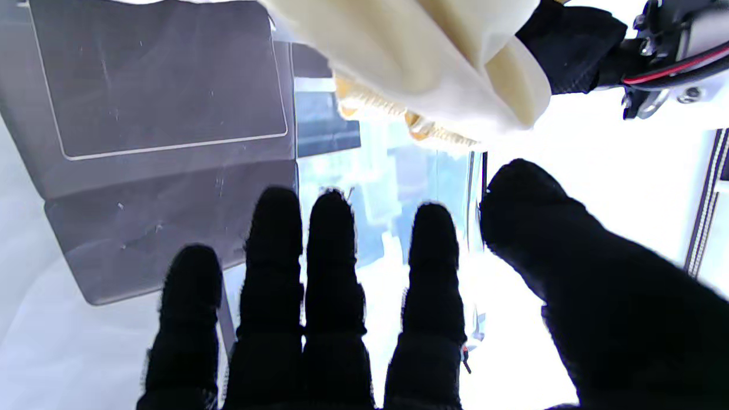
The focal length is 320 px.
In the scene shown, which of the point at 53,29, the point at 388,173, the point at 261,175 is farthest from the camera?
the point at 388,173

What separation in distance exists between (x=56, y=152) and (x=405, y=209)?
68.1 cm

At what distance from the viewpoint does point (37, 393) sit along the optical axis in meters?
0.40

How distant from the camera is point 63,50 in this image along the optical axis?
363 mm

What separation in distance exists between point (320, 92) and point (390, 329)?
2.054 feet

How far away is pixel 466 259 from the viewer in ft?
3.60

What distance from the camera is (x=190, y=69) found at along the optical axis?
1.490ft

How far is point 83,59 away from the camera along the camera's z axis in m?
0.38

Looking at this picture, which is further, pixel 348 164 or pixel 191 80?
pixel 348 164

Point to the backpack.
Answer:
(435,47)

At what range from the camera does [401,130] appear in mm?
796

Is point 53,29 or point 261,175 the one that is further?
point 261,175

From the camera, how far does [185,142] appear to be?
46.1 centimetres

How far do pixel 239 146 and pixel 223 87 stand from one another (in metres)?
0.09

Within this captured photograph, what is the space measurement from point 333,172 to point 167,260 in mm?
341

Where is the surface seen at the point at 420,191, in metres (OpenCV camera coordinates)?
(0.152, -0.037, 0.881)

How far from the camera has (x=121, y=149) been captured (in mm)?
415

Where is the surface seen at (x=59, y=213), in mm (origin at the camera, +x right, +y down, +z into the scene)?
(-385, 11, 387)
